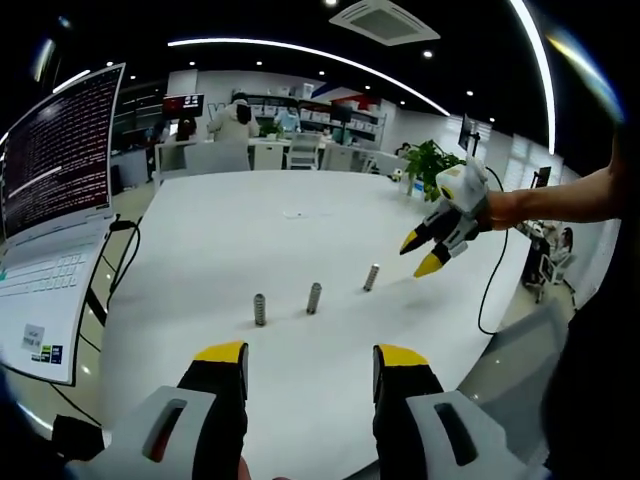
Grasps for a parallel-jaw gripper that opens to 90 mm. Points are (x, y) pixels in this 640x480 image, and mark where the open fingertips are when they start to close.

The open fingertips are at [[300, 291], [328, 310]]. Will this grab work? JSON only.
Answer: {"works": true}

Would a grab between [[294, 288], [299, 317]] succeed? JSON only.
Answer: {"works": false, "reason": "misses"}

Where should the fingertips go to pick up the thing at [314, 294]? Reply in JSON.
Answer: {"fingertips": [[302, 293], [325, 308]]}

